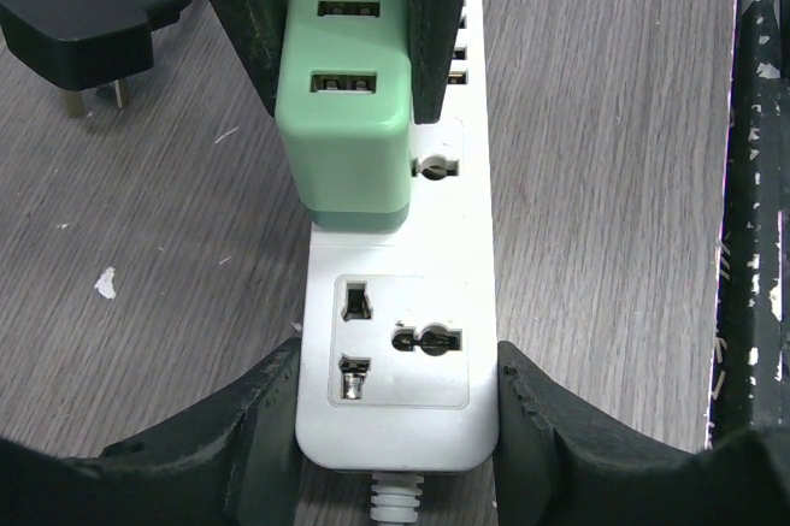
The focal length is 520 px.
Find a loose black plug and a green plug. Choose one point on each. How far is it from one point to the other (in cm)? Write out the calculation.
Loose black plug: at (75, 42), depth: about 14.8 cm
Green plug: at (348, 134), depth: about 9.7 cm
Offset across the image: about 9.4 cm
Depth offset = 14.8 - 9.7 = 5.1 cm
Distance = sqrt(offset across the image^2 + depth offset^2) = sqrt(9.4^2 + 5.1^2) = 10.7 cm
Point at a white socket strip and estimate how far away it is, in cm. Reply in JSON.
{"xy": [398, 348], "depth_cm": 12.9}
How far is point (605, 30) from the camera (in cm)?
20.6
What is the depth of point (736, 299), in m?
0.169
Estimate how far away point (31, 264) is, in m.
0.165
